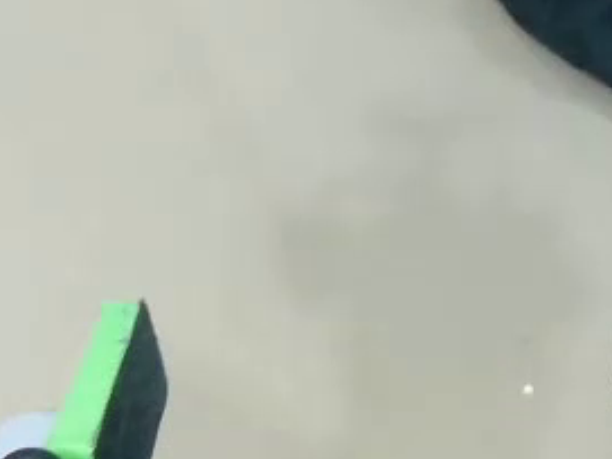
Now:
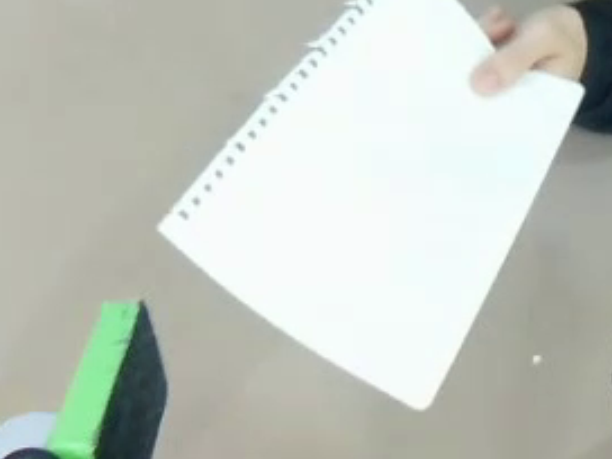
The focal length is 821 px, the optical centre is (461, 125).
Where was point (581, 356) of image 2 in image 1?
[578, 387]
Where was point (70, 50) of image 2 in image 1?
[20, 28]
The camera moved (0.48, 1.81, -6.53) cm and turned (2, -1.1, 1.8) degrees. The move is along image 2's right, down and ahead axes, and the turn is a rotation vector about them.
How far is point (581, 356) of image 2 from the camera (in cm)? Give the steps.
Same point in image 1: (578, 387)
Lens distortion: too large to triangulate
Depth ≈ 55.3 cm
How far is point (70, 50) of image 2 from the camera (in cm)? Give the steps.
Same point in image 1: (20, 28)
Lens distortion: too large to triangulate
Depth ≈ 57.2 cm
